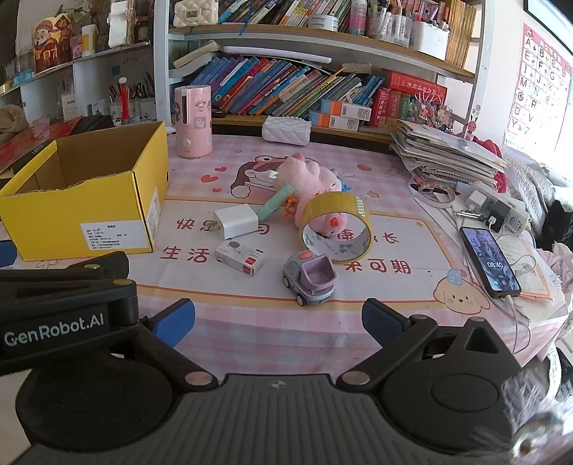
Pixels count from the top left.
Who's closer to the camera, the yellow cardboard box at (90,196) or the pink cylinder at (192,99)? The yellow cardboard box
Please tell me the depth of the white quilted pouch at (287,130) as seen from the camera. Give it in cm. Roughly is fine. 64 cm
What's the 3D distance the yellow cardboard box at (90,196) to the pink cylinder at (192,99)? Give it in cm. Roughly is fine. 34 cm
